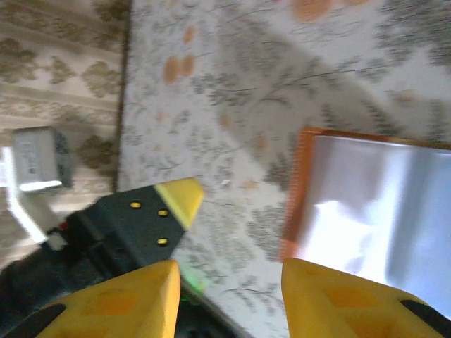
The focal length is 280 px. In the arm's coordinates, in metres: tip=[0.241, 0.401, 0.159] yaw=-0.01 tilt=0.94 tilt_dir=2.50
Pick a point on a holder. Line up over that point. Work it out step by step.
Holder: pixel (380, 204)
Spot straight below the gripper: (382, 226)
Gap right in the picture ≈ 0.000 m
Gap up in the picture ≈ 0.015 m
Picture right, in the arm's axes = (cos(yaw), sin(yaw)) = (cos(-0.01), sin(-0.01)) = (1.000, -0.010)
Picture up, in the arm's axes = (-sin(yaw), cos(yaw)) = (0.010, 1.000)
Move = gap right × picture right + gap up × picture up = 0.000 × (1.000, -0.010) + 0.015 × (0.010, 1.000) = (0.000, 0.015) m
Target = tip + move = (0.241, 0.401) + (0.000, 0.015) = (0.241, 0.416) m
Length of the move = √(0.000² + 0.015²) = 0.015 m
Already lined up (within 0.02 m)? 0.015 < 0.02, so yes
